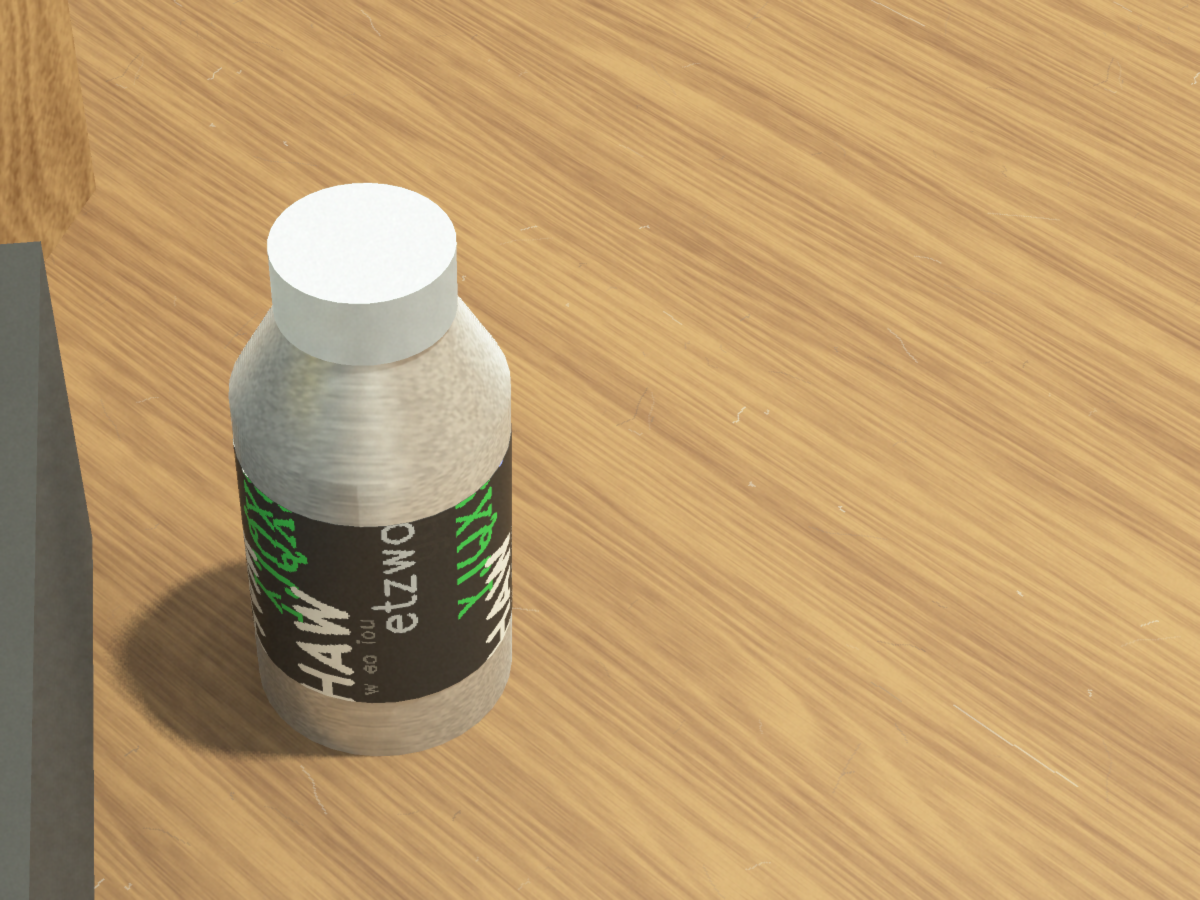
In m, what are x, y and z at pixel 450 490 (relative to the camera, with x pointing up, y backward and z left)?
(-0.007, -0.408, 0.025)

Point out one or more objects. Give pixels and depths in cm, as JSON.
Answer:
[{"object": "bottle", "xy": [374, 478], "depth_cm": 40.0}]

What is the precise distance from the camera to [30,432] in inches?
15.67

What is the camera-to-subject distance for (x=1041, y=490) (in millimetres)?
501

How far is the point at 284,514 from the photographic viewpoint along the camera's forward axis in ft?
1.35

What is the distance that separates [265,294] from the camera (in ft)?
1.77

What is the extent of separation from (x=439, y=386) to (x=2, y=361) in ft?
0.24

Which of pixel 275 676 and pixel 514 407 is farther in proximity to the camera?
pixel 514 407

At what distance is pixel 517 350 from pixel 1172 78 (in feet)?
0.61

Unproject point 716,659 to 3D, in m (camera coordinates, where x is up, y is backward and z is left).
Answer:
(-0.039, -0.467, -0.022)

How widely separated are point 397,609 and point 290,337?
54mm

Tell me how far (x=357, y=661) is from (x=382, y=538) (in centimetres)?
3.1

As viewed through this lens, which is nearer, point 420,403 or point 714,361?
point 420,403

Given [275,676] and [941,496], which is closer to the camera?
[275,676]

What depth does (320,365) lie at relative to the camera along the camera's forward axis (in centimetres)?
39.6

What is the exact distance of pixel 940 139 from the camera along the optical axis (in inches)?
22.98

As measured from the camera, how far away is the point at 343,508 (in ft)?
1.33

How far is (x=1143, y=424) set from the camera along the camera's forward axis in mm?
516
